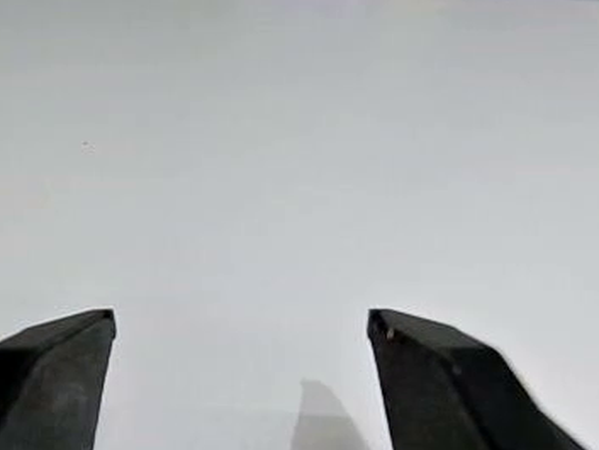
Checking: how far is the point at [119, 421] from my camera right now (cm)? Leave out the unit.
9.9
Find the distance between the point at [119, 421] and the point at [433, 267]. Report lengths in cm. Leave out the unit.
9.5
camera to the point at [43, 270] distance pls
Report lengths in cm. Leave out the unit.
13.3
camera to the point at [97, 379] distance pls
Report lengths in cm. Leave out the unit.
9.2
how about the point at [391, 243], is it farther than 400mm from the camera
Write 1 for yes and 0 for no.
0
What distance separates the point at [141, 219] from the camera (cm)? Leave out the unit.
15.7
